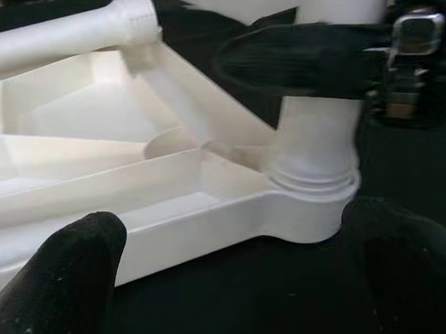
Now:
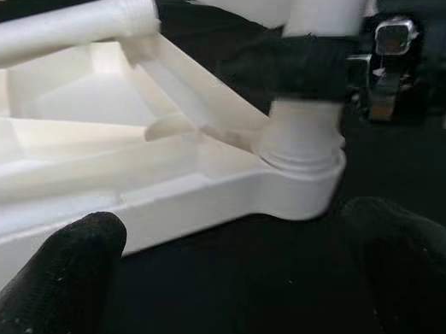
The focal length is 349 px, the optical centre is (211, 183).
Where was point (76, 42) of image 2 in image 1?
[74, 51]
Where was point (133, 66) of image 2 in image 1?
[134, 76]
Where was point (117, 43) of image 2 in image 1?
[117, 51]
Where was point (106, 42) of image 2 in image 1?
[106, 51]
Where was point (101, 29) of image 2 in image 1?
[100, 38]
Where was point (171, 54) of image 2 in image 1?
[172, 62]
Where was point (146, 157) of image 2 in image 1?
[146, 177]
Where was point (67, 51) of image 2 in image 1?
[64, 61]
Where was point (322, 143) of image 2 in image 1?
[335, 163]
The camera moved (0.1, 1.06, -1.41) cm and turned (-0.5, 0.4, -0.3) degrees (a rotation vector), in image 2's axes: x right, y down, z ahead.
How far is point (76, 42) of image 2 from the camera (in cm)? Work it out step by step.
Match in image 1: (74, 51)
Lens distortion: small
Without the rotation = (74, 51) rotated by (0.5, -0.4, 0.3) degrees = (71, 46)
Disparity in x = 71 - 76 = -5 px, too small to triangulate
Depth by eye ≈ 36.5 cm
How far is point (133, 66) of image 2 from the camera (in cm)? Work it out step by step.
Match in image 1: (134, 76)
Lens distortion: small
Without the rotation = (134, 76) rotated by (0.5, -0.4, 0.3) degrees = (132, 72)
Disparity in y = 72 - 66 = 6 px, too small to triangulate
Depth by eye ≈ 35.7 cm
